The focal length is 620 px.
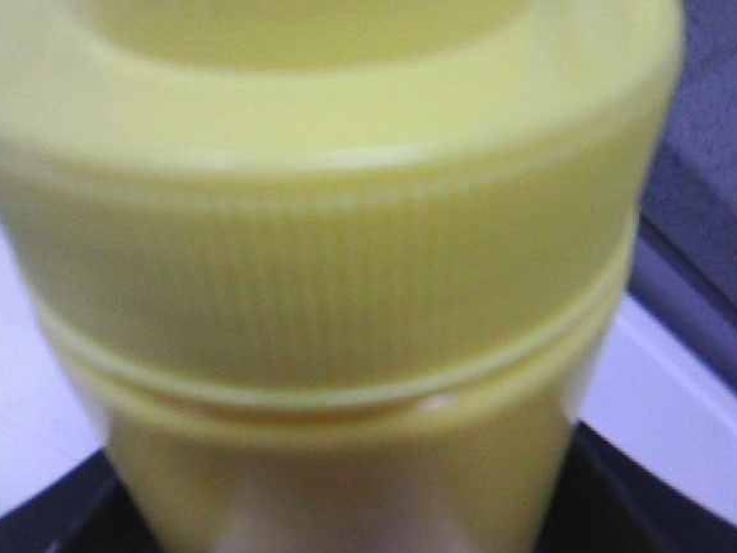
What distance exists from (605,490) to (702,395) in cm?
40.0

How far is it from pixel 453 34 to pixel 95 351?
119 mm

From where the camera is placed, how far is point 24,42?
0.137 metres

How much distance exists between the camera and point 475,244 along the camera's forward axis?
103mm

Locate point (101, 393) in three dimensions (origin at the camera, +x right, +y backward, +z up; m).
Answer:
(-0.034, -0.080, -0.015)

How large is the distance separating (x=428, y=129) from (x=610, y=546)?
0.072 m

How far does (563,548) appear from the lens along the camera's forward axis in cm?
8.7

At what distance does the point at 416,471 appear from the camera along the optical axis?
8.7 cm

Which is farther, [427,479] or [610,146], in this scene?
[610,146]

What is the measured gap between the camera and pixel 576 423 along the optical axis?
0.271ft

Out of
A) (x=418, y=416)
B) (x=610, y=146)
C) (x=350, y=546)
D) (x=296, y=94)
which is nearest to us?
(x=350, y=546)

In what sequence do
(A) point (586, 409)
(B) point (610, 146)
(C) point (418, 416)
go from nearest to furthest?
(C) point (418, 416), (B) point (610, 146), (A) point (586, 409)

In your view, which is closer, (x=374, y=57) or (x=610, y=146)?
(x=374, y=57)

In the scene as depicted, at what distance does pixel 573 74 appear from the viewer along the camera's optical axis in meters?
0.253

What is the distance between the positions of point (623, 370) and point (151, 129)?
0.360 m

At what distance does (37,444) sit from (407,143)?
203 mm

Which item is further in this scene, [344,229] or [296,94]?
[296,94]

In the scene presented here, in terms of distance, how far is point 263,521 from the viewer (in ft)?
0.240

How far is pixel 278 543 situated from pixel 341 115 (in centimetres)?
6.8

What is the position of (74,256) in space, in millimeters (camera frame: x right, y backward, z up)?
(-44, -93, 3)

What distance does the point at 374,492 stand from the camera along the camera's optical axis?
7.9cm

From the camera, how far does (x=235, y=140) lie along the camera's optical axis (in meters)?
0.094

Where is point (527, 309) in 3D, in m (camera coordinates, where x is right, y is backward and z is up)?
(0.035, -0.140, -0.007)
